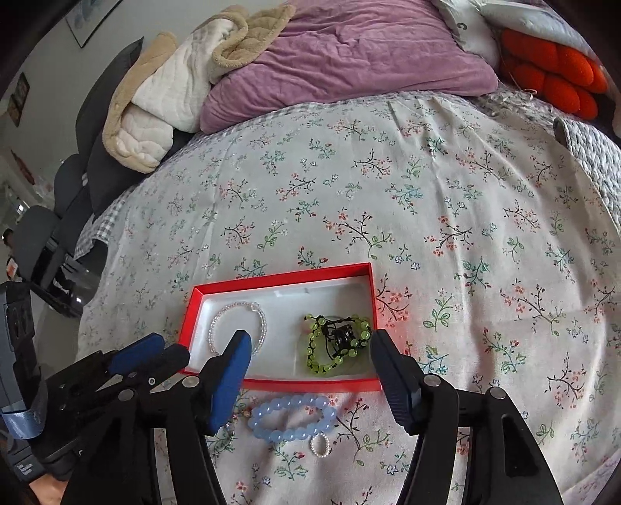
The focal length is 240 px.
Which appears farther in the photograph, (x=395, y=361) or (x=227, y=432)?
(x=227, y=432)

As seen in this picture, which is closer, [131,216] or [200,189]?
[200,189]

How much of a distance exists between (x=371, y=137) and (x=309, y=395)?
35.2 cm

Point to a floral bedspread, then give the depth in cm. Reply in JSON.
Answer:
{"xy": [446, 202], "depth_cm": 24.7}

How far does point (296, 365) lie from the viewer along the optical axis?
0.181 meters

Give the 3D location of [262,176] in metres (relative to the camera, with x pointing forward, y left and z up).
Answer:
(0.362, 0.080, 0.158)

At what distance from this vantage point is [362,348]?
16.2 centimetres

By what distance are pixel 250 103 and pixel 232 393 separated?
25.53 inches

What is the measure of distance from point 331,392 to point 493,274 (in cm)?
19.6

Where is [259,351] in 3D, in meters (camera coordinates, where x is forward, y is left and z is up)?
(0.196, 0.045, -0.067)

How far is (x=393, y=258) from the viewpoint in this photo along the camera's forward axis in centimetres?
24.2

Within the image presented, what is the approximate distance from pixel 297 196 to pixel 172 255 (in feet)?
0.765

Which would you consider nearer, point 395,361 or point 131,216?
point 395,361

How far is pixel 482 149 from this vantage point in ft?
0.790

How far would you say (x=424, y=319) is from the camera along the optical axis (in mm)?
198

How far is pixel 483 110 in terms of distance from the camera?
340mm

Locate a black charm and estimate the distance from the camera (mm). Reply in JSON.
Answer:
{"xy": [337, 343], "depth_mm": 166}

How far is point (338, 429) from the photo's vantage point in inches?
6.77

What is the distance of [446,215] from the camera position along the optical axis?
0.241m

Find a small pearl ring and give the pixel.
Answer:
[318, 444]

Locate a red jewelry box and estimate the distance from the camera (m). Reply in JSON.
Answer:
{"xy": [280, 281], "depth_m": 0.214}

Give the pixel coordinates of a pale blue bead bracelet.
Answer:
(291, 418)
